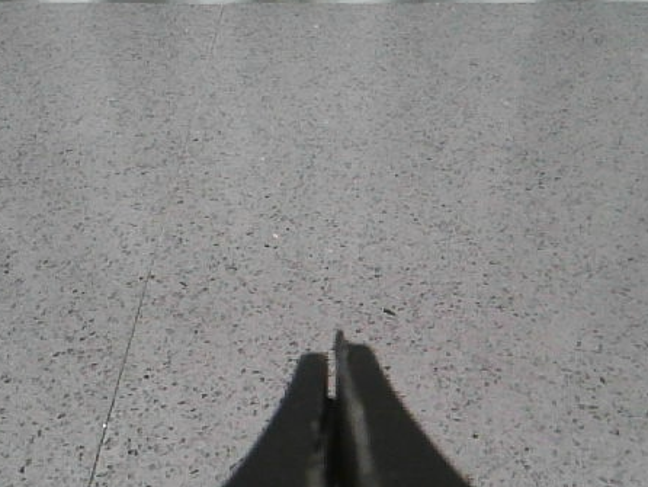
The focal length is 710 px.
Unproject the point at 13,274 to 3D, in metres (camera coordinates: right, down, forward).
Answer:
(-0.160, 0.015, 0.372)

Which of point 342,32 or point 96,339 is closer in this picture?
point 96,339

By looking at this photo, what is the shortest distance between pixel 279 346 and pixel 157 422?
0.064 m

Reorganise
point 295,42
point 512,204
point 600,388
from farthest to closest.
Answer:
point 295,42
point 512,204
point 600,388

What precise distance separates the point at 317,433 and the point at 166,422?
236 mm

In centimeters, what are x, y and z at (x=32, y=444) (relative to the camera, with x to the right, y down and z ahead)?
(-11.9, 8.2, 30.0)

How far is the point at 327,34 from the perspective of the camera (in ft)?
1.888

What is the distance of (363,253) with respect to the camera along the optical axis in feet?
1.259

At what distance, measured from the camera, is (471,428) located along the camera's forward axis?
306mm

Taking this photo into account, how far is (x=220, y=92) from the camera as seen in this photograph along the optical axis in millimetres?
507

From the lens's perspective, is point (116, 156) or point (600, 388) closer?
point (600, 388)

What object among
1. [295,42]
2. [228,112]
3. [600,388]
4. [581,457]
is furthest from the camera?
[295,42]

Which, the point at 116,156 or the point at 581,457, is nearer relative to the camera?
the point at 581,457

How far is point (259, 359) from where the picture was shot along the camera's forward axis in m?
0.332

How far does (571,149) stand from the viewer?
456 mm

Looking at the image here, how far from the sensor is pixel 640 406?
12.38 inches

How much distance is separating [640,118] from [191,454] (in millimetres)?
367

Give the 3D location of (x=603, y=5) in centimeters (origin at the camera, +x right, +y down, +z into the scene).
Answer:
(24.3, -20.7, 61.5)

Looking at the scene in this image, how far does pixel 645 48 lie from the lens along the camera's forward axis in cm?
55.7

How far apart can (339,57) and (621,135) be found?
0.695 feet

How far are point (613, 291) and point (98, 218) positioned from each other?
0.279 metres

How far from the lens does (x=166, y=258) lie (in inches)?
15.00

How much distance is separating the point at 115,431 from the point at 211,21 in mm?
388
